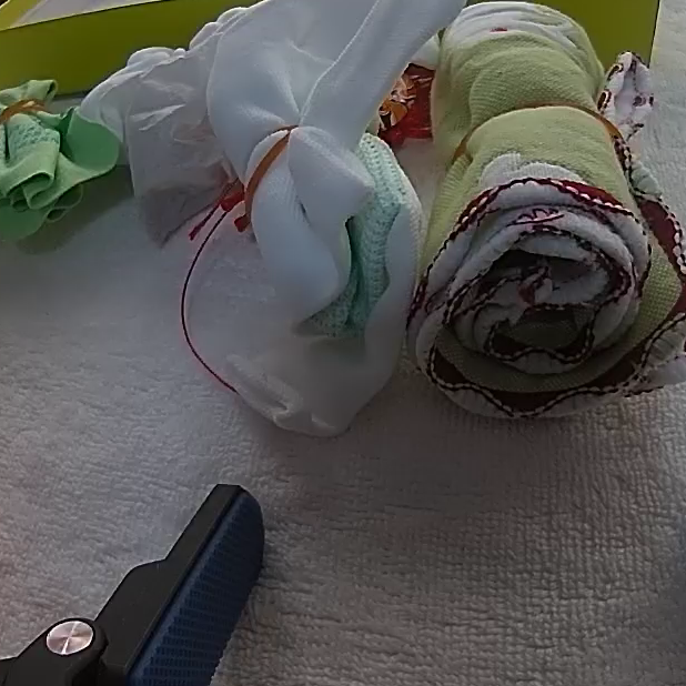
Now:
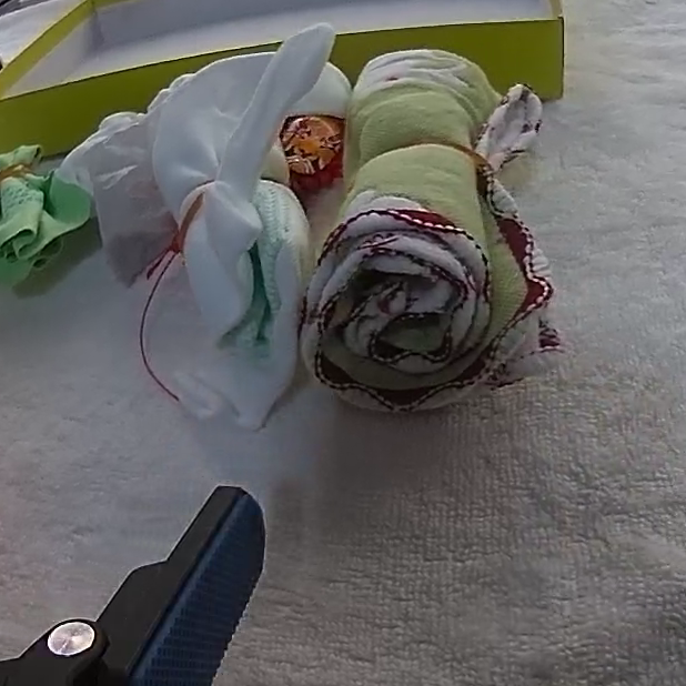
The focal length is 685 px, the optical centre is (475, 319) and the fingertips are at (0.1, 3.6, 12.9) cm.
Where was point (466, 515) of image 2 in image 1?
[604, 545]
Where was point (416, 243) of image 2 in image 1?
[583, 222]
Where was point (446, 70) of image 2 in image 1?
[554, 27]
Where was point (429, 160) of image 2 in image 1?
[571, 124]
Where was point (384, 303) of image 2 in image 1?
[529, 291]
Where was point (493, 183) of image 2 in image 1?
[631, 158]
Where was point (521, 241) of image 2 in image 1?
[667, 228]
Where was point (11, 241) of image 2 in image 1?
[22, 187]
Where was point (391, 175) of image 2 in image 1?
[534, 138]
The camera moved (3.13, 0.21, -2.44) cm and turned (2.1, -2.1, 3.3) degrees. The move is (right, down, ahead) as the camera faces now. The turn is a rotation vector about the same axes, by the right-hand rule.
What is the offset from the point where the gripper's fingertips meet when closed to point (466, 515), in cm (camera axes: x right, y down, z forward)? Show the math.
Match in image 1: (604, 545)
Lens distortion: small
With the camera's turn undone = (604, 545) rotated by (-2.1, 2.1, -3.3) degrees = (646, 566)
Shift in x = 646 − 466 = 180 px
Pixels from centre = 646 − 475 = 171 px
Depth = (focal length × move right − pixels from centre × move ahead) ÷ shift = (685 × 3.13 − 171 × (-2.44)) ÷ 180 = (2144.05 − (-417.24)) ÷ 180 = 2561.29 ÷ 180 = 14.2 cm
Right of the camera = (x − centre x) × depth ÷ focal length = (466 − 475) × 14.2 ÷ 685 = -0.2 cm
Down from the camera = (y − centre y) × depth ÷ focal length = (515 − 319) × 14.2 ÷ 685 = 4.1 cm
From the fingertips = (right, down, depth) − fingertips = (-0.2, 4.1, 14.2) − (0.1, 3.6, 12.9) = (-0.3, 0.5, 1.3) cm
Between the fingers? maybe
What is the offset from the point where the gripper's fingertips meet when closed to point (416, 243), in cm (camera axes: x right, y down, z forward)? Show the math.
Match in image 1: (583, 222)
Lens distortion: small
With the camera's turn undone = (583, 222) rotated by (-2.1, 2.1, -3.3) degrees = (603, 240)
Shift in x = 603 − 416 = 187 px
Pixels from centre = 603 − 475 = 128 px
Depth = (focal length × move right − pixels from centre × move ahead) ÷ shift = (685 × 3.13 − 128 × (-2.44)) ÷ 187 = (2144.05 − (-312.32)) ÷ 187 = 2456.37 ÷ 187 = 13.1 cm
Right of the camera = (x − centre x) × depth ÷ focal length = (416 − 475) × 13.1 ÷ 685 = -1.1 cm
Down from the camera = (y − centre y) × depth ÷ focal length = (243 − 319) × 13.1 ÷ 685 = -1.5 cm
From the fingertips = (right, down, depth) − fingertips = (-1.1, -1.5, 13.1) − (0.1, 3.6, 12.9) = (-1.2, -5.1, 0.2) cm
Between the fingers? no
